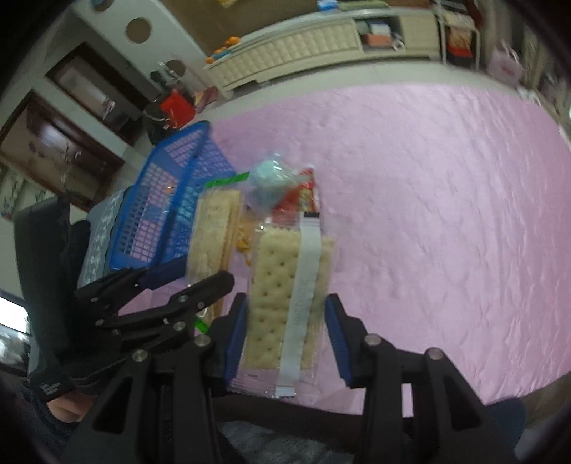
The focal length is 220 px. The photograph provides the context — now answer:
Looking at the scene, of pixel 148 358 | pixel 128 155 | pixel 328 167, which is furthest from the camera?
pixel 128 155

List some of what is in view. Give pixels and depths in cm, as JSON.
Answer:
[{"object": "red packet", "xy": [303, 195], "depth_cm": 30.0}]

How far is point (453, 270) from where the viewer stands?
0.201 metres

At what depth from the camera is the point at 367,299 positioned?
232 millimetres

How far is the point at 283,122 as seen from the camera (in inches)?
14.46

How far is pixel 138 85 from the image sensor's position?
182.2 centimetres

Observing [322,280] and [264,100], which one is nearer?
[322,280]

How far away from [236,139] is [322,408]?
1.582 ft

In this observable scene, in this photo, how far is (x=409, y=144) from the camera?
26.0 cm

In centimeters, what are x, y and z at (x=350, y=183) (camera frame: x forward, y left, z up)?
(28.6, -8.9, 8.3)

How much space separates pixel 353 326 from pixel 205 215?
154 millimetres

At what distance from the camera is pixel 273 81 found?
1.215 metres

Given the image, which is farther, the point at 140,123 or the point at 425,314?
the point at 140,123

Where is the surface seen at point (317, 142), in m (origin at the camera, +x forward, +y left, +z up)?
(0.326, -0.049, 0.163)

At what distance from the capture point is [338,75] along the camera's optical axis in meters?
0.991

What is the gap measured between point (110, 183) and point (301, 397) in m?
3.062

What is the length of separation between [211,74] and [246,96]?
0.332 meters

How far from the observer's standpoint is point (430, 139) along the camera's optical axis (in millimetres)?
245
